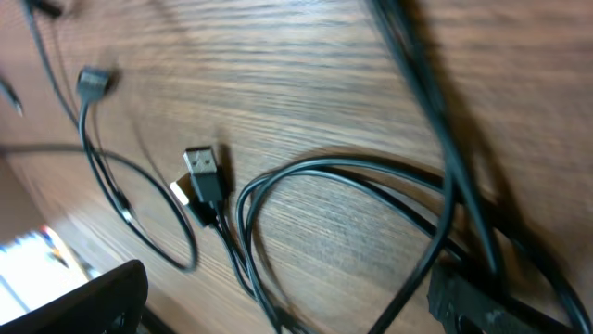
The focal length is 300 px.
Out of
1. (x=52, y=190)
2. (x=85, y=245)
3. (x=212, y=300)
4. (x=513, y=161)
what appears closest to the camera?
(x=513, y=161)

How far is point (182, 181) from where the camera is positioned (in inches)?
5.99

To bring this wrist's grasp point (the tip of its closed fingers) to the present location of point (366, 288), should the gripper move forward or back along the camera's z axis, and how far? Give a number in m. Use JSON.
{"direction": "forward", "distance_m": 0.026}

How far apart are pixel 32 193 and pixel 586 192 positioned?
858mm

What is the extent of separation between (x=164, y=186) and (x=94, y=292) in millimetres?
134

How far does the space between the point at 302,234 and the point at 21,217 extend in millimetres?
908

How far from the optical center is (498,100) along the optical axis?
6.6cm

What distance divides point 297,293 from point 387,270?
62mm

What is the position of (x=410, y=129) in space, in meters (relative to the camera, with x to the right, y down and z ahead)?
(0.032, -0.010, 0.082)

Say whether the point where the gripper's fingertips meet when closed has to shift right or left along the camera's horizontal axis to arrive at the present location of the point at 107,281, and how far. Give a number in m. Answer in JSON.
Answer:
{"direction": "left", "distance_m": 0.047}

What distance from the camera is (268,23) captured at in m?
0.09

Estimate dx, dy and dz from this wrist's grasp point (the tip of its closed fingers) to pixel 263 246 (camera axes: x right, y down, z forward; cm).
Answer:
(-1.5, 0.6, 6.0)

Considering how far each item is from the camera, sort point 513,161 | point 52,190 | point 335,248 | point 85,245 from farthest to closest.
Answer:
point 85,245 > point 52,190 > point 335,248 > point 513,161

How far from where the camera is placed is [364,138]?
0.300 feet

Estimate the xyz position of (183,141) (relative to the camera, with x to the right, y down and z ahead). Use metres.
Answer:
(-0.057, -0.013, 0.157)

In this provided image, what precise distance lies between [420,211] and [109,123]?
0.680 feet

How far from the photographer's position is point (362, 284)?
122 millimetres

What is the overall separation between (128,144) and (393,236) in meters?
0.18

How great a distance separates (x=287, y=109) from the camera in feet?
0.34

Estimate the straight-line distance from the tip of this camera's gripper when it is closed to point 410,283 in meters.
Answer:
0.04

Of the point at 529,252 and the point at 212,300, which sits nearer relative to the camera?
the point at 529,252

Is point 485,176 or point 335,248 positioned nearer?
point 485,176

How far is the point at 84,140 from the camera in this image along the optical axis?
0.799ft

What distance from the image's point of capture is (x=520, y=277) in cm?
8.2

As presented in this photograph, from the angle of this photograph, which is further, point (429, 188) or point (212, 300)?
point (212, 300)

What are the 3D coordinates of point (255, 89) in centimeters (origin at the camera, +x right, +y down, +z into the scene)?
(-1.4, -2.8, 11.0)

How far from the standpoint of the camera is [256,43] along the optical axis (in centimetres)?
10.0
